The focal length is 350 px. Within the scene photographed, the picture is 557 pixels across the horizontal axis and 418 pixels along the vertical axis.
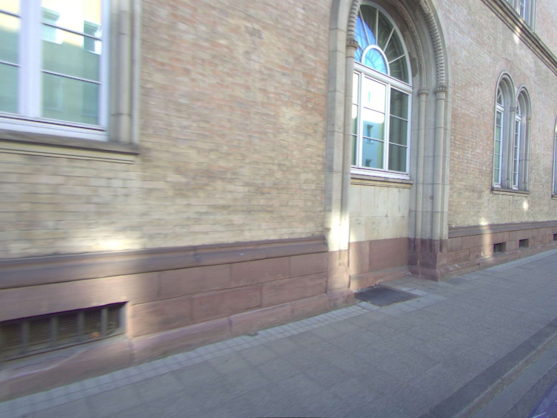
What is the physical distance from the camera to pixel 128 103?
9.70 feet

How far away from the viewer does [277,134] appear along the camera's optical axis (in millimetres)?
3965

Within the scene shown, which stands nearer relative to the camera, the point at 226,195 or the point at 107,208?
the point at 107,208

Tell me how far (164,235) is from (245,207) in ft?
2.92

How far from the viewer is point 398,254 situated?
6.31 metres

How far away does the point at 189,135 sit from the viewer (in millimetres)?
3274

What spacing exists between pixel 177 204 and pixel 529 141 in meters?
10.4

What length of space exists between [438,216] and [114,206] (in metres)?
5.40

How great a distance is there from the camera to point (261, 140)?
379cm

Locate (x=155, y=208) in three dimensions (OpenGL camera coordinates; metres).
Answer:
(-1.09, 0.00, -3.13)

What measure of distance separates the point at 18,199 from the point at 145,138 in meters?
1.01

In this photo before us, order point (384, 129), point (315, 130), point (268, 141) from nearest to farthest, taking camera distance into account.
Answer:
point (268, 141), point (315, 130), point (384, 129)

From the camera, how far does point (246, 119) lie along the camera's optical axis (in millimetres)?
3679

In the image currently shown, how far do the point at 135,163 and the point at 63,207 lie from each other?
0.63 m

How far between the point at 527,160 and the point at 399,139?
554cm

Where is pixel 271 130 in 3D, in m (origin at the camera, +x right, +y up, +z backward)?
(-0.07, 0.85, -3.88)

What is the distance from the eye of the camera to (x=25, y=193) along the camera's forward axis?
8.32 feet

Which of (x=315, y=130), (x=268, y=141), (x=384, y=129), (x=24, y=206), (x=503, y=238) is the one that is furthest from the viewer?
(x=503, y=238)

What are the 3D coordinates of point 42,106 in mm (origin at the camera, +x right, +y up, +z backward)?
(-2087, 874, -3142)

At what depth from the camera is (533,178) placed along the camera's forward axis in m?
9.74

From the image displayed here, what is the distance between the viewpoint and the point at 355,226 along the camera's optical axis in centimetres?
551

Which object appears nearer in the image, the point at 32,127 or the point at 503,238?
the point at 32,127
